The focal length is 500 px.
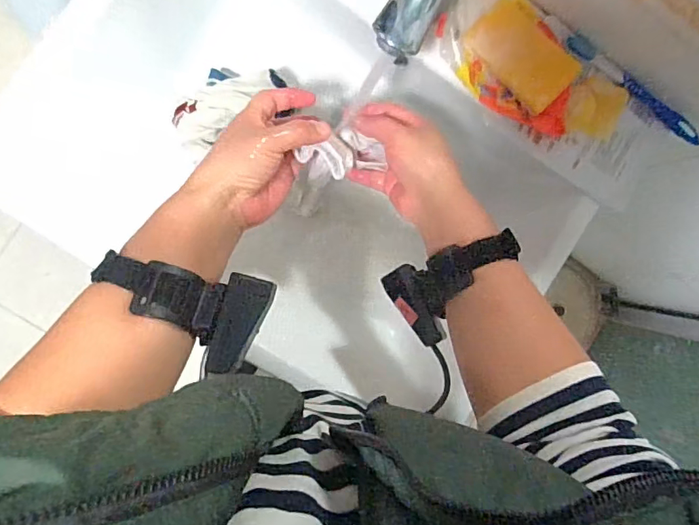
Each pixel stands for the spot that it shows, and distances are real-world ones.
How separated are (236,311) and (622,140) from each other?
412mm

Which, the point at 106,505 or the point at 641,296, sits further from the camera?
the point at 641,296

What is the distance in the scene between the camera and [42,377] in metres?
0.289

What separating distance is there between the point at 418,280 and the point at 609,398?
0.160 metres

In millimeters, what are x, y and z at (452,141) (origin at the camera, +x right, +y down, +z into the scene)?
(122, -141, 571)

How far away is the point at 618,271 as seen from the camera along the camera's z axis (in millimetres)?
1125

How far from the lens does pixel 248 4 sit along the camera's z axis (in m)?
0.524

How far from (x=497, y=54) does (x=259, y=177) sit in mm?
266

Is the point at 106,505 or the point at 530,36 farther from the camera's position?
the point at 530,36

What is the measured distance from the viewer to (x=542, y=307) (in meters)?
0.349

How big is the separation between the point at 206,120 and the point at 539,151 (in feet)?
1.084

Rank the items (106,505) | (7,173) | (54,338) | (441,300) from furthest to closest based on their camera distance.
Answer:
(7,173)
(441,300)
(54,338)
(106,505)

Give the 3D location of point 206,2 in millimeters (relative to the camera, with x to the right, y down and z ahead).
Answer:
(-143, -263, 511)

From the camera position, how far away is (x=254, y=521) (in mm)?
200

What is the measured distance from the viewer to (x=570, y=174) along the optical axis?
49.3cm

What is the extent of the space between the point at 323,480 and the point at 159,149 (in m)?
0.432

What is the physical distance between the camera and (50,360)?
29.6 cm

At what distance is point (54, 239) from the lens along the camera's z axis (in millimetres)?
524

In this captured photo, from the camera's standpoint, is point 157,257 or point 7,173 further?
point 7,173

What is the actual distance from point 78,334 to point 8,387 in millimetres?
42

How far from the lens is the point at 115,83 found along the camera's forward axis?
51.5 centimetres

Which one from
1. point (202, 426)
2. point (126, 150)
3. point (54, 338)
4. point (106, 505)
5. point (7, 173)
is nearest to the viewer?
point (106, 505)

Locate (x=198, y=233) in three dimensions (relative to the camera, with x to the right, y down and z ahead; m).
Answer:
(-0.103, -0.020, 0.353)
